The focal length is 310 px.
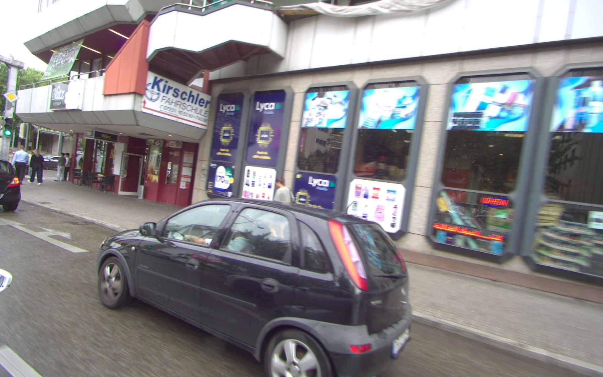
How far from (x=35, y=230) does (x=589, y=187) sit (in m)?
13.3

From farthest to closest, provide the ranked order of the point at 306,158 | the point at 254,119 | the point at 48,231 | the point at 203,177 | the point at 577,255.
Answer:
the point at 203,177 → the point at 254,119 → the point at 306,158 → the point at 48,231 → the point at 577,255

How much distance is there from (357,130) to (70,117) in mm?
12026

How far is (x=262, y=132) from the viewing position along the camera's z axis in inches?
402

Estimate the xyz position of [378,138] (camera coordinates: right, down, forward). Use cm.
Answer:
(216, -159, 880)

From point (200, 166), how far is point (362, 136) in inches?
267

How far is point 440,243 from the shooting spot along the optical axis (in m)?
6.94

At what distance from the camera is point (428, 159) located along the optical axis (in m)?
7.35

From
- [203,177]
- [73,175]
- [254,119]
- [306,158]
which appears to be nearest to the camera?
[306,158]

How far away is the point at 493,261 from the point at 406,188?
2.32 meters

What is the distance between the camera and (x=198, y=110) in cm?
1161

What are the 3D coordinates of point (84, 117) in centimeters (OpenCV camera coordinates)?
(-848, -294, 1202)

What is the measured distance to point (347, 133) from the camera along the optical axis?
27.5 feet

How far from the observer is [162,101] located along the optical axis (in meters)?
10.3

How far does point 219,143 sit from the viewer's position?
37.4 feet

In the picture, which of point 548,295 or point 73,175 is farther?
point 73,175

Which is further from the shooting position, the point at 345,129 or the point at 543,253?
the point at 345,129

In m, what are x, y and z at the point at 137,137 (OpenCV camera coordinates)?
(-8.20, -2.81, 15.32)

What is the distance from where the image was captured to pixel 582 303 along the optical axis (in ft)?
18.0

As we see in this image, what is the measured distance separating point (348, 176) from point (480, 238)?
3447 millimetres

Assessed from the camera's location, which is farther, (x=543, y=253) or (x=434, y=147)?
(x=434, y=147)

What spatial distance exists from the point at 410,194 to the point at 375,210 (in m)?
0.97

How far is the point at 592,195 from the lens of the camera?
7786 mm
